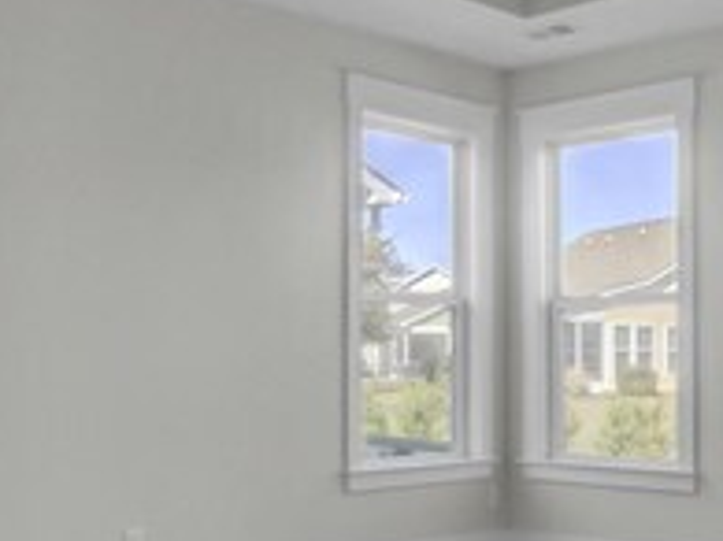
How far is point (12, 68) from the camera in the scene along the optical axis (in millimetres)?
4434

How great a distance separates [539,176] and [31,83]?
267 centimetres

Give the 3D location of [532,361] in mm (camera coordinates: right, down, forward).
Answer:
(879, 471, 6113)

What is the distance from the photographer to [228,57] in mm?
5118

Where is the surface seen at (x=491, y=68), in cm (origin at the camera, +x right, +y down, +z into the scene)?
(67, -101, 623)

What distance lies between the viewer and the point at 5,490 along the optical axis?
4.29m

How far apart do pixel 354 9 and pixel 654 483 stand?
253 centimetres

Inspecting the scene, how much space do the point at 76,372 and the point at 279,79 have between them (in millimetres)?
1589

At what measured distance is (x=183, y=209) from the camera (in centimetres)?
491

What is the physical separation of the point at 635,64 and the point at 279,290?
79.7 inches

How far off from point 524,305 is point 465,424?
2.23 ft

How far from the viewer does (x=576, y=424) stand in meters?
6.00

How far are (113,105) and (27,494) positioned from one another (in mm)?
1493

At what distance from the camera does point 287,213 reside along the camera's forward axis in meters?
5.29

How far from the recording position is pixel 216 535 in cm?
491

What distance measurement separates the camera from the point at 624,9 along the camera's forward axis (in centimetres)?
526

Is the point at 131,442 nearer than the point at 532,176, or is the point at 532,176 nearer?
the point at 131,442

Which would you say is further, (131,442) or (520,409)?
(520,409)

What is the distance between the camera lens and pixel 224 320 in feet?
16.5

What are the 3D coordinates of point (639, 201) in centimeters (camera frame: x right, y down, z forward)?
(135, -32, 581)
